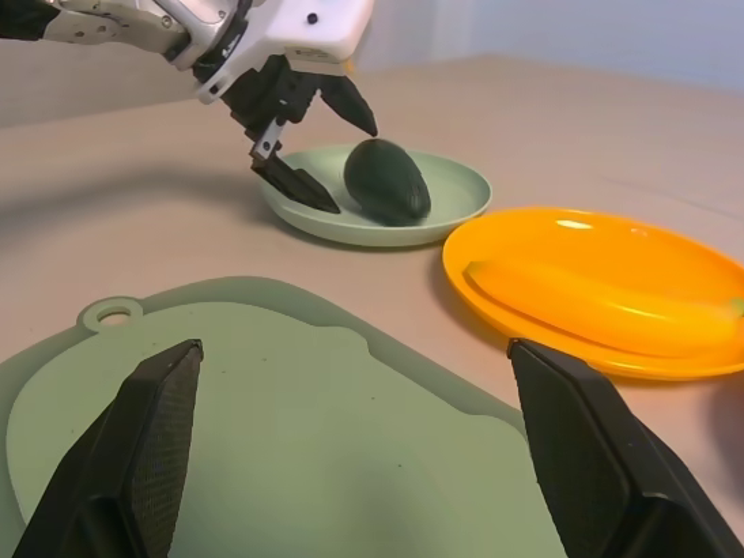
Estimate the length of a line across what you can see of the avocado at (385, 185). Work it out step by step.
Physical span ~ 5.0 cm
Endpoints: (360, 205), (415, 163)
Span in pixels = sqrt((415 - 360)**2 + (205 - 163)**2) = 69 px
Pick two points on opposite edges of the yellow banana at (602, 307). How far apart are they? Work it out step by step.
Physical span ~ 3.2 cm
Endpoints: (596, 341), (607, 284)
Span in pixels = sqrt((607 - 596)**2 + (341 - 284)**2) = 58 px
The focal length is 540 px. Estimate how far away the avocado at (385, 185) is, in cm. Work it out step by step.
Depth = focal length * physical span / span in pixels = 540 * 5.0 / 69 = 39.1 cm
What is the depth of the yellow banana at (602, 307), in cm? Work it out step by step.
Depth = focal length * physical span / span in pixels = 540 * 3.2 / 58 = 29.8 cm
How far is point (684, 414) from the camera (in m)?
0.255
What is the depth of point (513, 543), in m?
0.198
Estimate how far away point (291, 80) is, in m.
0.363
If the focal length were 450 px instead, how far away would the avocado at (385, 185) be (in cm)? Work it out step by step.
Depth = focal length * physical span / span in pixels = 450 * 5.0 / 69 = 32.6 cm
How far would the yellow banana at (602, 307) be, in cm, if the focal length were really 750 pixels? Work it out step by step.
Depth = focal length * physical span / span in pixels = 750 * 3.2 / 58 = 41.4 cm
